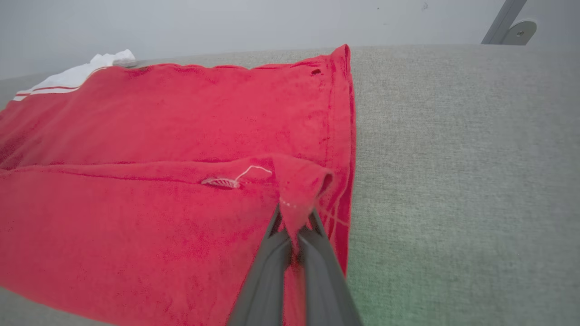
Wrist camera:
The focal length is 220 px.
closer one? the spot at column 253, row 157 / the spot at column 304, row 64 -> spot at column 253, row 157
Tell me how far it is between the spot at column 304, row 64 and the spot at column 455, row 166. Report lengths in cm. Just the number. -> 15.7
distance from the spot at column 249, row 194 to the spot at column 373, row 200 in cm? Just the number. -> 8.4
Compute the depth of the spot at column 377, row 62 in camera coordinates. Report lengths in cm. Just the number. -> 21.8
